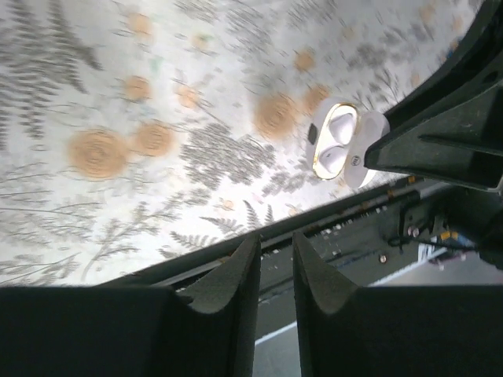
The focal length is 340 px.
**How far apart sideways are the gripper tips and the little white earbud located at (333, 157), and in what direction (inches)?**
Right by 1.4 in.

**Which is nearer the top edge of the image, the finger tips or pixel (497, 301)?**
The finger tips.

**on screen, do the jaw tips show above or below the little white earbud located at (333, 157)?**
Below.

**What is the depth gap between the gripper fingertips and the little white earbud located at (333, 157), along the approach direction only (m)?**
Approximately 0.079 m.

